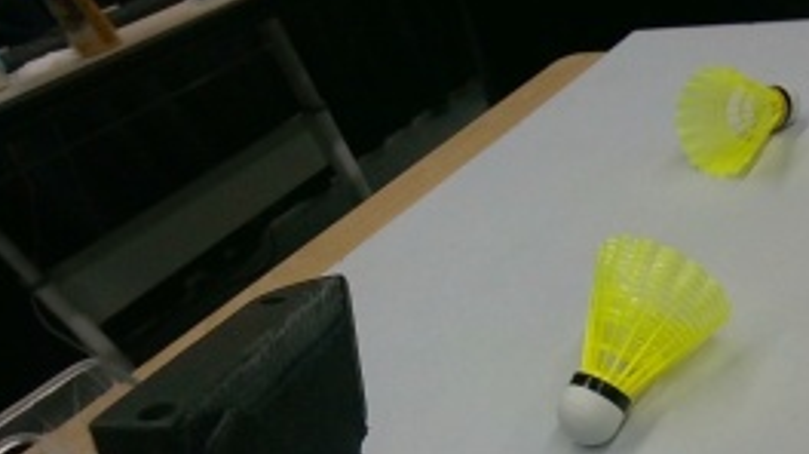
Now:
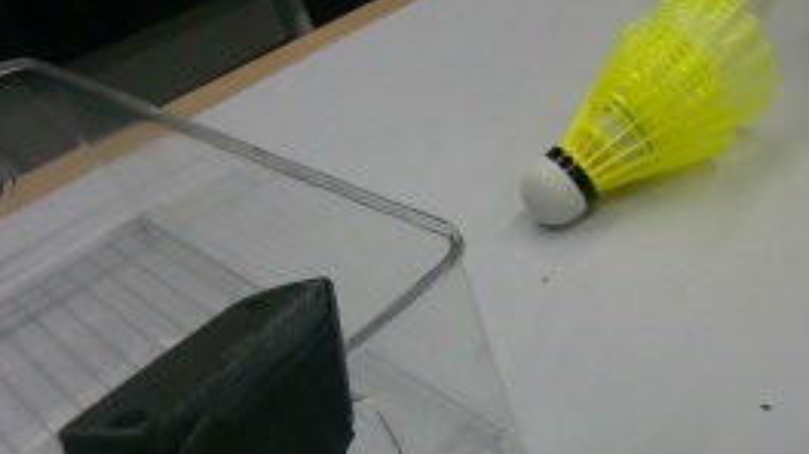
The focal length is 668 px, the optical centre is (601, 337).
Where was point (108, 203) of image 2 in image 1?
hidden
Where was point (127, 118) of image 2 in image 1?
hidden
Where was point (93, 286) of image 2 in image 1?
out of view
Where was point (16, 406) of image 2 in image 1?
out of view
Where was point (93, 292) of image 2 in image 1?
out of view
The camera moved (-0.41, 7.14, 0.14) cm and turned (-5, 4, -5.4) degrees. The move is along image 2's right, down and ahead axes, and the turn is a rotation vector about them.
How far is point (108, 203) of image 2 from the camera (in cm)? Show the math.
Same point in image 1: hidden, so can't triangulate
Depth by eye ≈ 32.8 cm
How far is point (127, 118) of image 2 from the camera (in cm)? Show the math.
Same point in image 1: hidden, so can't triangulate
Depth by eye ≈ 22.2 cm
